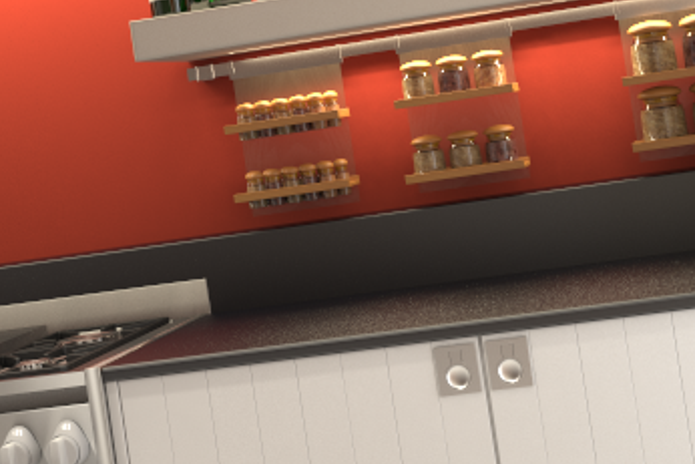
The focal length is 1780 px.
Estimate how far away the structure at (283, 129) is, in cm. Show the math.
Opposite edges: (279, 55), (300, 207)
Real span ≈ 33.2 cm
Span in pixels = sqrt((300 - 279)^2 + (207 - 55)^2) = 153 px
Depth = focal length * real span / span in pixels = 1780 * 33.2 / 153 = 386.2 cm
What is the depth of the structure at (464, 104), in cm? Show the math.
Opposite edges: (446, 28), (469, 183)
Real span ≈ 33.5 cm
Span in pixels = sqrt((469 - 446)^2 + (183 - 28)^2) = 157 px
Depth = focal length * real span / span in pixels = 1780 * 33.5 / 157 = 379.8 cm
